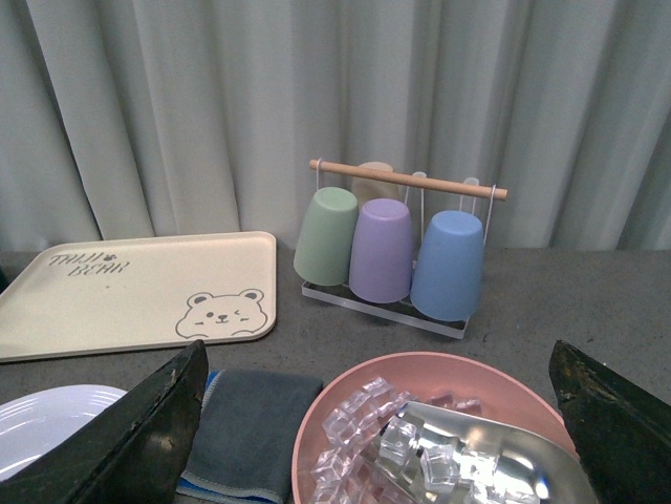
### Are the jaws nearer the metal scoop located at (532, 466) or the cup rack located at (402, 312)?
the metal scoop

### distance left right from fingers to the plate located at (38, 420)? No need to be exact. Say it as you would aloud.
left by thirty centimetres

### how far in front of the tool tip is the plate located at (38, 420), along the approach
No need to be exact. Say it as you would aloud.
nineteen centimetres

